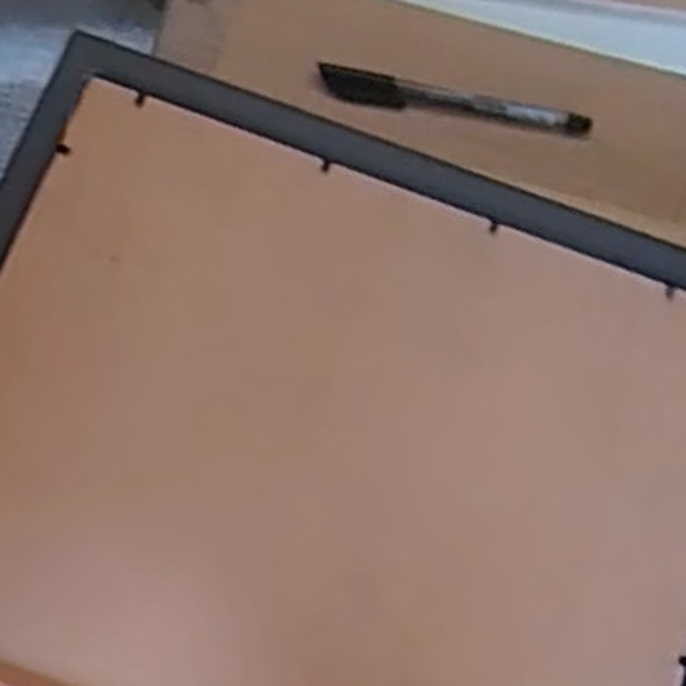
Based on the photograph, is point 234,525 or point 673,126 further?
point 673,126

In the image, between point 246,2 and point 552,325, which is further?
point 246,2

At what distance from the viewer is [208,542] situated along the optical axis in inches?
19.93

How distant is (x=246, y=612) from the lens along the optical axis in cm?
49.5

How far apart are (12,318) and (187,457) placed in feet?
0.35

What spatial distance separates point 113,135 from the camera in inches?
20.46

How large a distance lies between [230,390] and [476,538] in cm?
13.5

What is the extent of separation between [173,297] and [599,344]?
0.20 m

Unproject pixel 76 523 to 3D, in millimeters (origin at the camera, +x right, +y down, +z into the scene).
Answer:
(-124, 84, 501)

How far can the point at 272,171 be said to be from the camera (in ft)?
1.71

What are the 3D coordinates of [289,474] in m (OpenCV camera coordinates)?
(-0.026, 0.062, 0.515)

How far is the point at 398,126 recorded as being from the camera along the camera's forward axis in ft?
1.83

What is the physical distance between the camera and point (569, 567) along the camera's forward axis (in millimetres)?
499

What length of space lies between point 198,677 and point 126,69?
29.3 cm

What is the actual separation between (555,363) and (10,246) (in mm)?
266

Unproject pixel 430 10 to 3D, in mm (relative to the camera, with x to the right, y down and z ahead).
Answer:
(47, -180, 570)

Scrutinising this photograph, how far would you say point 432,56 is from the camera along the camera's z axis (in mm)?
561

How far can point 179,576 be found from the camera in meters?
0.50

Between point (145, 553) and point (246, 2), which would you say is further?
point (246, 2)

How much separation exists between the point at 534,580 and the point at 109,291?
0.24 m

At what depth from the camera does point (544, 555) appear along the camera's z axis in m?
0.50
